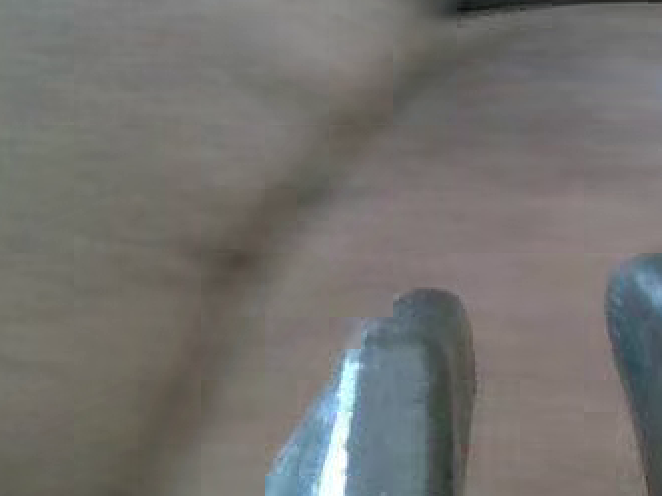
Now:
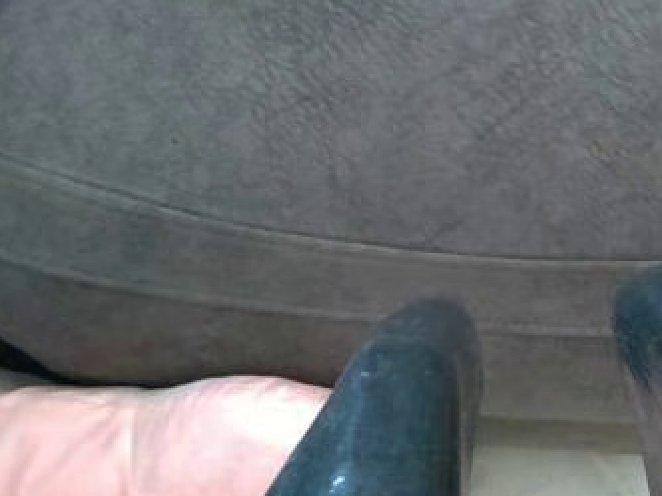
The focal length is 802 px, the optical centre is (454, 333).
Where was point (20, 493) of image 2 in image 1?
out of view
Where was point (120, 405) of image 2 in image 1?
out of view
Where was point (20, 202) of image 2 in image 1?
out of view
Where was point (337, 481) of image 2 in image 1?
on the gripper
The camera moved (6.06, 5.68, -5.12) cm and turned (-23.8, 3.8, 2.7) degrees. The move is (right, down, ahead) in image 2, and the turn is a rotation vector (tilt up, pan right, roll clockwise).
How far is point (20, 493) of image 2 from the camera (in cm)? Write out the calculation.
Match in image 1: out of view, so can't triangulate
Estimated depth ≈ 36.1 cm
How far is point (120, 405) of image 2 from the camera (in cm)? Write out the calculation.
Match in image 1: out of view, so can't triangulate
Estimated depth ≈ 37.8 cm
